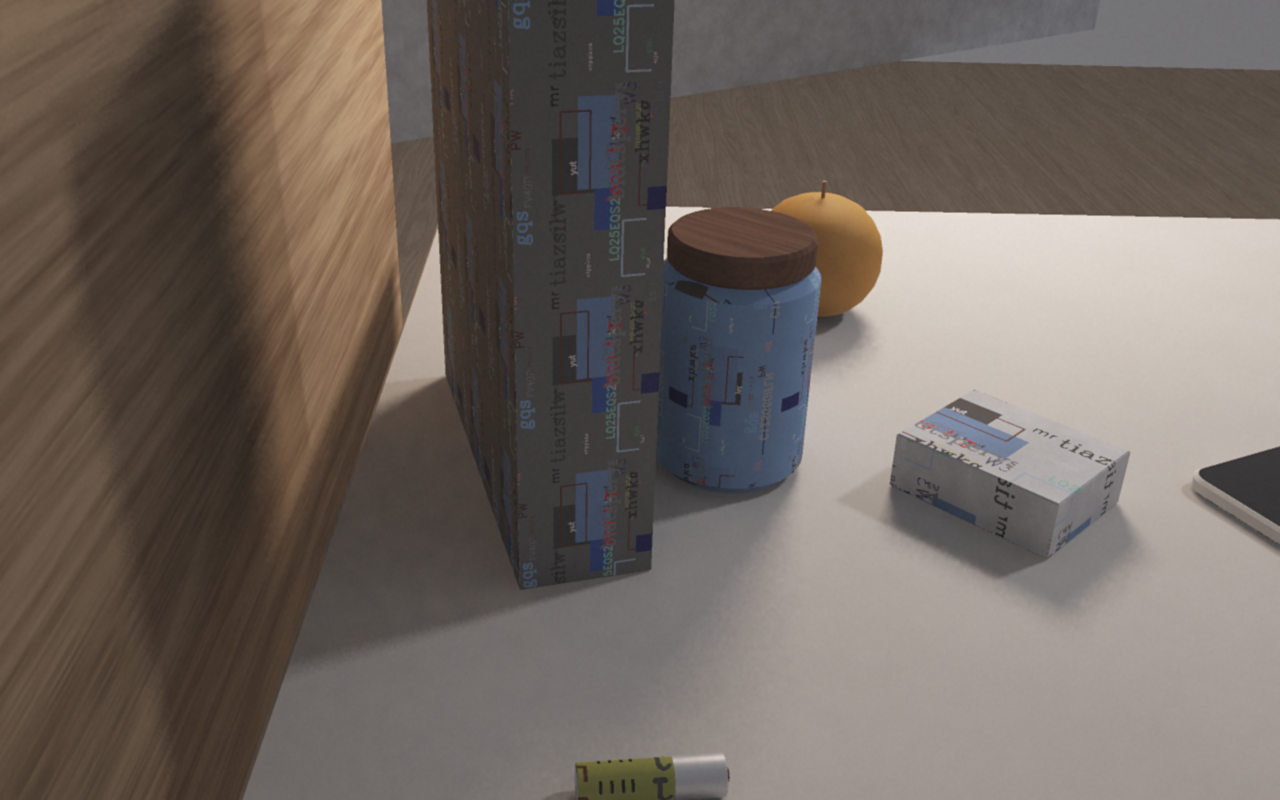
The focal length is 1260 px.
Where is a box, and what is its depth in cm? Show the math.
Location: (1009, 471)
Edge pixels: (903, 431), (1105, 511)
Size in pixels = √((1105 − 903)² + (511 − 431)²) = 217 px
Physical size ≈ 9.7 cm
Depth = focal length × physical size ÷ size in pixels = 1260 × 9.7 ÷ 217 = 56.3 cm
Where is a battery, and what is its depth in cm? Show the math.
Location: (653, 778)
Edge pixels: (575, 784), (729, 774)
Size in pixels = √((729 − 575)² + (784 − 774)²) = 154 px
Physical size ≈ 5.1 cm
Depth = focal length × physical size ÷ size in pixels = 1260 × 5.1 ÷ 154 = 41.7 cm
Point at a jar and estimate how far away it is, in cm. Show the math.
Location: (736, 347)
Edge pixels: (733, 492), (744, 207)
Size in pixels = √((744 − 733)² + (492 − 207)²) = 285 px
Physical size ≈ 13.2 cm
Depth = focal length × physical size ÷ size in pixels = 1260 × 13.2 ÷ 285 = 58.4 cm
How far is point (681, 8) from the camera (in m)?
4.307
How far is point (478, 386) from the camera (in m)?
0.568
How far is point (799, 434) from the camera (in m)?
0.589
